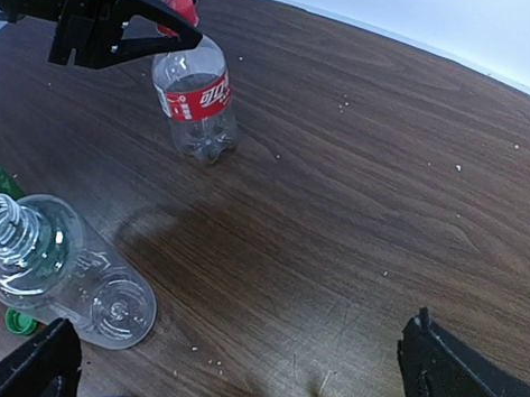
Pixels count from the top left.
1. After mirroring the image left-to-right, is the cap at 19,324 on the left or right side?
Right
2. With the camera turning rightward, would whatever is at the centre of the current view leave the shot later or earlier than the cap at 19,324?
Later
